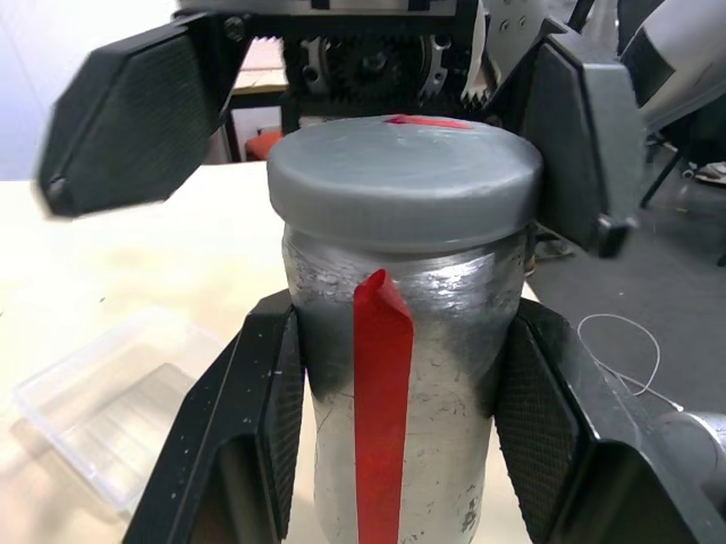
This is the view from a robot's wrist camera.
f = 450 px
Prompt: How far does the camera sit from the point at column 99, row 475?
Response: Looks like 25.0 cm.

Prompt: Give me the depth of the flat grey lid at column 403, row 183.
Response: Close to 6.4 cm.

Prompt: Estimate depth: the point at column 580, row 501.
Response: 6.2 cm.

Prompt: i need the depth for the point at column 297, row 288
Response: About 7.9 cm from the camera.

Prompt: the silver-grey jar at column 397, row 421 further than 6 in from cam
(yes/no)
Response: No

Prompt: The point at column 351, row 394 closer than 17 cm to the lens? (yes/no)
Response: Yes

